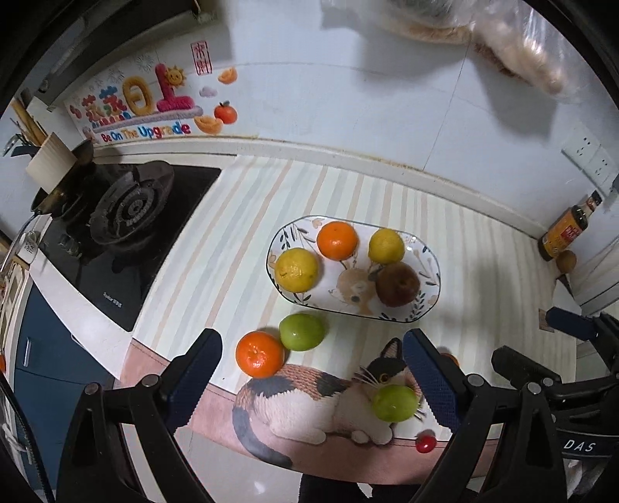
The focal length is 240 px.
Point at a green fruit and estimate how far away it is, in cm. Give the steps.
Location: (302, 331)
Endpoints: (303, 312), (303, 351)
Size in the image = 351 - 312 = 39 px
Physical size ~ 5.0 cm
Depth = focal length * physical size / size in the image = 240 * 5.0 / 39 = 30.8 cm
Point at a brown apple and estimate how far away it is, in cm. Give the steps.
Location: (397, 285)
Endpoints: (389, 263), (405, 305)
Size in the image = sqrt((405 - 389)**2 + (305 - 263)**2) = 45 px
Physical size ~ 6.2 cm
Depth = focal length * physical size / size in the image = 240 * 6.2 / 45 = 33.1 cm
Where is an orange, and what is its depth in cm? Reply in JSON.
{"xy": [259, 354], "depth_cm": 27.5}
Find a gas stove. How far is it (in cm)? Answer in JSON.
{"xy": [123, 211], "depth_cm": 42.2}
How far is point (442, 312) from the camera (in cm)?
34.6
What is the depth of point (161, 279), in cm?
37.1
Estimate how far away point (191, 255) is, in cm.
39.3
